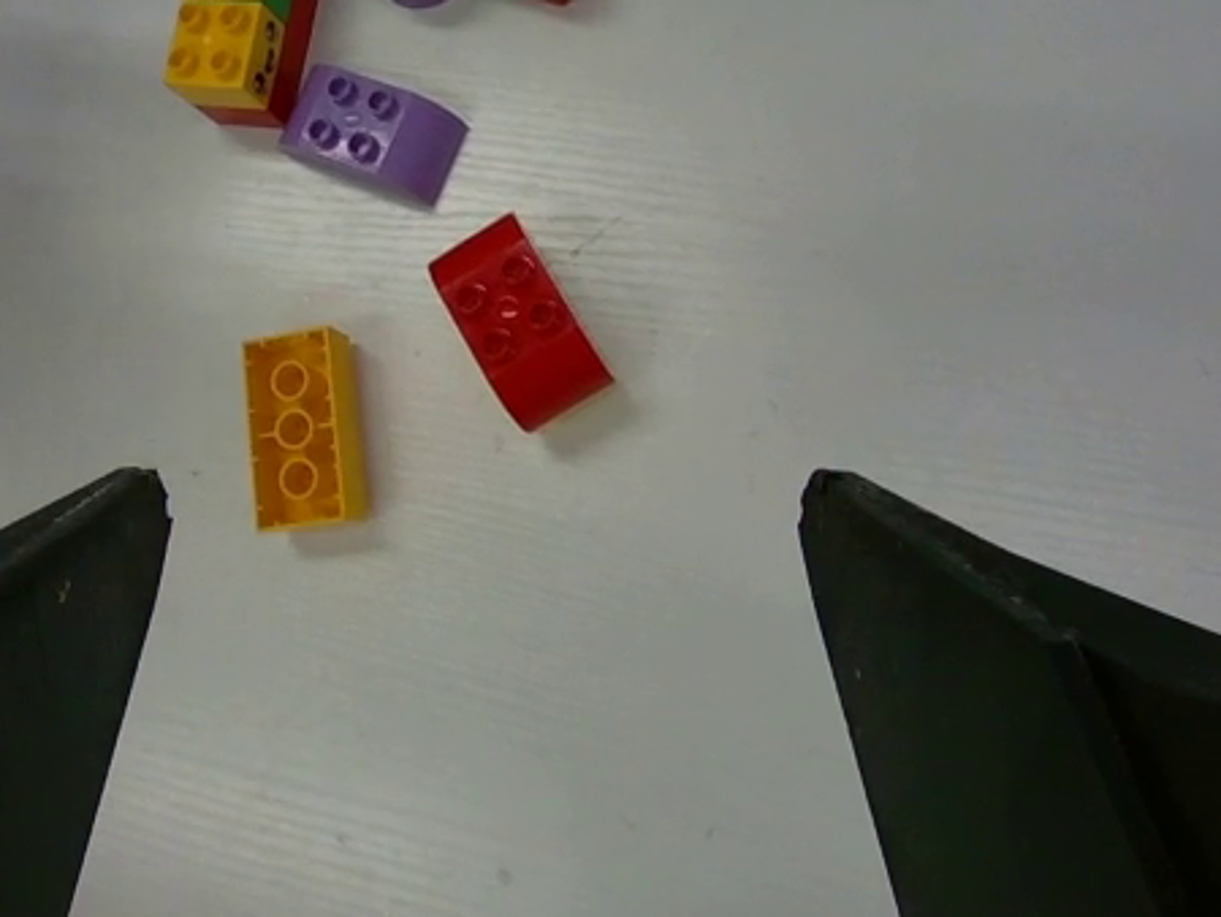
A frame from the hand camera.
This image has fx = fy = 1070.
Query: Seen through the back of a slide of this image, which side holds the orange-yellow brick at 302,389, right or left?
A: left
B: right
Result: B
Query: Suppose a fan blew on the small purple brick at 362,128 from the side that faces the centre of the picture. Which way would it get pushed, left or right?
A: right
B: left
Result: B
